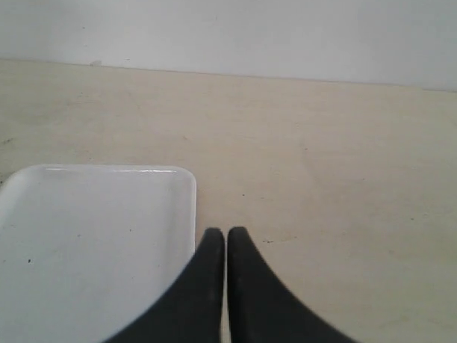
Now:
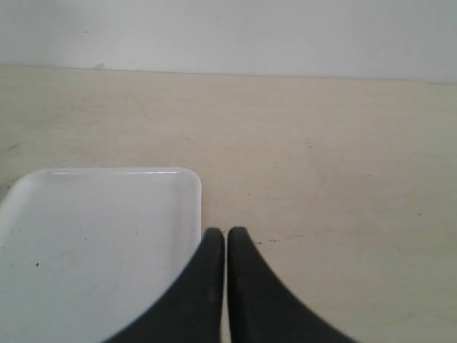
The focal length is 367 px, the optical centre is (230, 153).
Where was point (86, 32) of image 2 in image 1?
[84, 28]
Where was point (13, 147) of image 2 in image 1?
[8, 142]
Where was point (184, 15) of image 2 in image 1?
[184, 14]
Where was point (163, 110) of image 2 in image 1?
[159, 108]
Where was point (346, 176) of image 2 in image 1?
[341, 179]
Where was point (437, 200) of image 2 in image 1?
[431, 205]
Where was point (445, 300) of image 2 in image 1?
[436, 305]
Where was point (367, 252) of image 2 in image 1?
[360, 256]
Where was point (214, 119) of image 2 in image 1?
[211, 119]
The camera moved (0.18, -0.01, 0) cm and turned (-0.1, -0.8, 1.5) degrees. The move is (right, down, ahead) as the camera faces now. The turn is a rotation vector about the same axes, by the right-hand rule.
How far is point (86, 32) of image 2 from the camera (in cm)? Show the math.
Match in image 1: (84, 28)
Lens distortion: small
Without the rotation = (84, 28) rotated by (0.1, 0.8, -1.5) degrees = (87, 32)
Shift in x = 87 - 86 = 1 px, too small to triangulate
Estimated depth ≈ 62.1 cm
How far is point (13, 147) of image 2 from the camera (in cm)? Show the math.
Match in image 1: (8, 142)
Lens distortion: small
Without the rotation = (8, 142) rotated by (0.1, 0.8, -1.5) degrees = (15, 147)
Shift in x = 15 - 13 = 2 px, too small to triangulate
Estimated depth ≈ 46.2 cm
